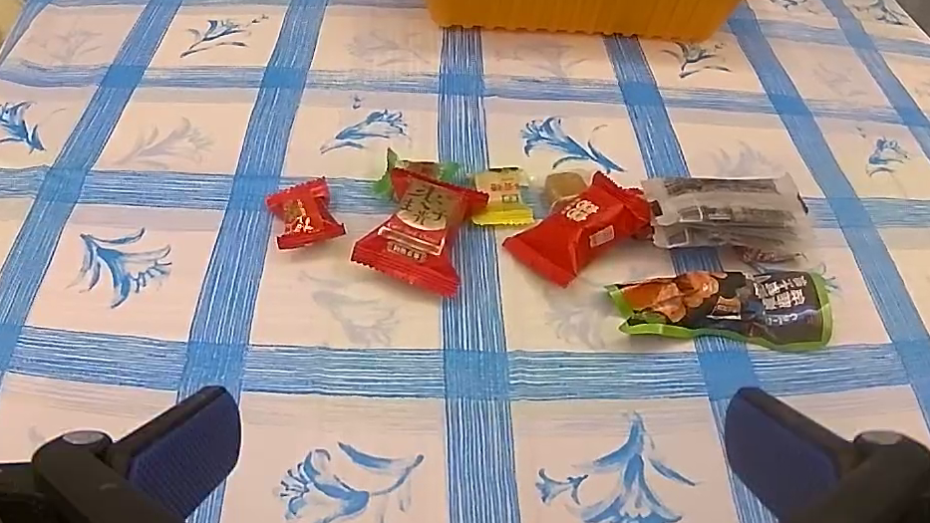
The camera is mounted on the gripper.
**The green-edged pouch remains still. In the picture, must the yellow candy at column 501, row 193 travel down or up to get to it?**
down

**Would a 60 millimeters gap between the fingers be too small for the green-edged pouch? Answer yes or no.**
no

**Should the green-edged pouch be slid right or left to be centred horizontally, assuming the camera doesn't move?**
left

**Across the image, toward the yellow candy at column 501, row 193, which way does the green-edged pouch need to go? Left or right?**
left

